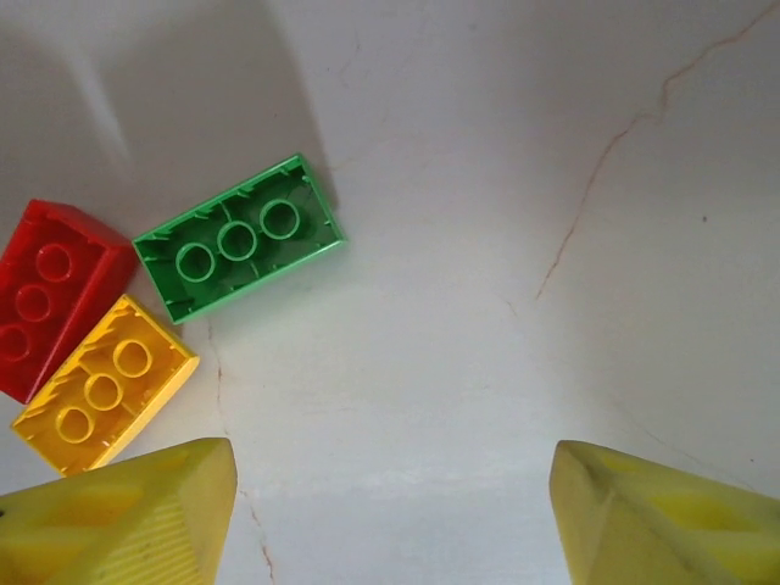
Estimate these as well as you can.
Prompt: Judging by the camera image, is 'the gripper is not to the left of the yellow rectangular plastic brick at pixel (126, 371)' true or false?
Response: true

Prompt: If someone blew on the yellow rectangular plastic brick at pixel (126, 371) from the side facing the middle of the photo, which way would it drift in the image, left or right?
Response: left

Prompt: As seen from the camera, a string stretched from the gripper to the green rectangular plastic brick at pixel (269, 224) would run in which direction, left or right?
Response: left

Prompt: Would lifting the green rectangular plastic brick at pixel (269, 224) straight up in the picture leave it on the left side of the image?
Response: yes

